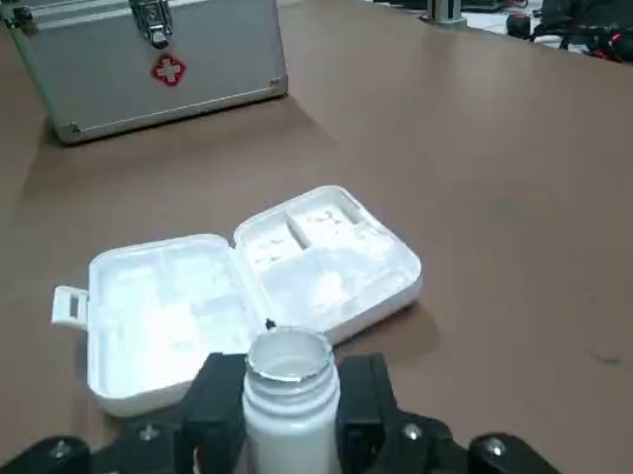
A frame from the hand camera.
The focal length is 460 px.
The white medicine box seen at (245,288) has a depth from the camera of 24 cm.
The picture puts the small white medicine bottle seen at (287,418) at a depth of 12 cm.
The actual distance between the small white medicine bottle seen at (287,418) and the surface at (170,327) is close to 12 cm.
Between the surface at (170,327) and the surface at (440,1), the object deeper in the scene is the surface at (440,1).
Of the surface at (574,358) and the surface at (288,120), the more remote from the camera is the surface at (288,120).
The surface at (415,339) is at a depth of 21 cm.
